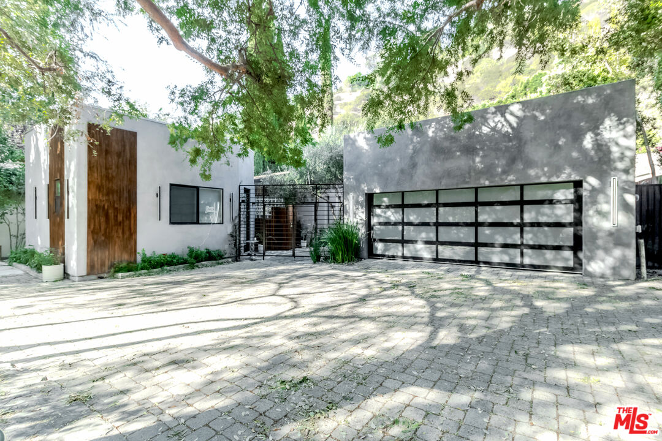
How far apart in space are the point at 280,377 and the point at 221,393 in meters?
0.49

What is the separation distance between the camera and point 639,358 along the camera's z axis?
3094mm

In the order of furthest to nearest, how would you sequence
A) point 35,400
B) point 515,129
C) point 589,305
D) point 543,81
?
point 543,81
point 515,129
point 589,305
point 35,400

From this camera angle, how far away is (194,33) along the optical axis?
19.5 ft

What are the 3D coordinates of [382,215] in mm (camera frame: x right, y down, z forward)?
(1640, -147, 10320)

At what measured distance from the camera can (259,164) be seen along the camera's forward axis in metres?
24.4

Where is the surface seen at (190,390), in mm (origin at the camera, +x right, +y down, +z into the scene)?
(-1119, 1353, 2562)

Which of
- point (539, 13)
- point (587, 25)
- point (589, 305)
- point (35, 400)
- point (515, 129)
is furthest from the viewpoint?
point (587, 25)

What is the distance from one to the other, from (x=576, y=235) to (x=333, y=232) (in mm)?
6129

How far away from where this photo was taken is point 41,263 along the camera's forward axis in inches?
306

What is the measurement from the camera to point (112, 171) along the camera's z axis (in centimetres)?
789

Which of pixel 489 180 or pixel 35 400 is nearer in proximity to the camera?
pixel 35 400

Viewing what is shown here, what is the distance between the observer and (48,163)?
8.79 meters

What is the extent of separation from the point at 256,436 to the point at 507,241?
797 cm

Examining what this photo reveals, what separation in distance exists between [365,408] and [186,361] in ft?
5.94

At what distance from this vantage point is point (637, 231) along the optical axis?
6.63 meters

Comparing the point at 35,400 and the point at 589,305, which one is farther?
the point at 589,305

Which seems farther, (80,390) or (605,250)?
(605,250)

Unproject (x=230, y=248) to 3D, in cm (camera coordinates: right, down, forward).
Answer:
(-341, 97, 1091)

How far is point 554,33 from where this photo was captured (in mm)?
6668

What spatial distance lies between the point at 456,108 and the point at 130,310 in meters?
7.71

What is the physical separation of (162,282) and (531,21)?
923cm

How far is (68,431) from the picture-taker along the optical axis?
206 centimetres
